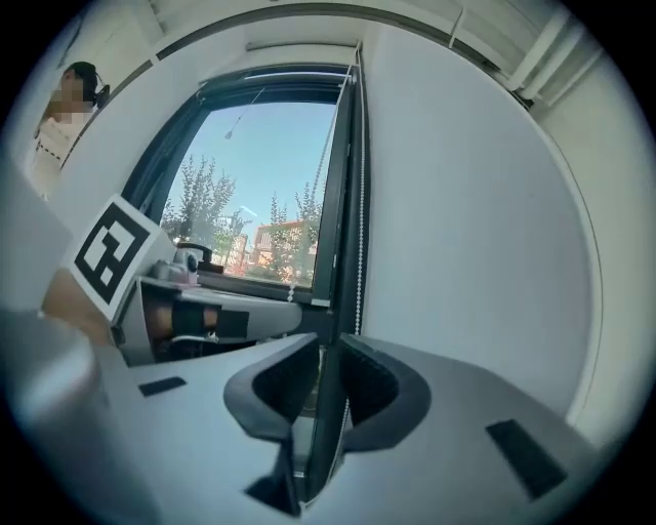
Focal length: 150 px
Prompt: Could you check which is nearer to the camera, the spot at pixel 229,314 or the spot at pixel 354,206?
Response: spot at pixel 229,314

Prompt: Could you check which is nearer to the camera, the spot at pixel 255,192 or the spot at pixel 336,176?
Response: spot at pixel 336,176

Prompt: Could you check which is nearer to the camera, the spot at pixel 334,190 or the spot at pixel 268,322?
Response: spot at pixel 268,322

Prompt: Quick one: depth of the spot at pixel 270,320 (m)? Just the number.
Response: 0.114

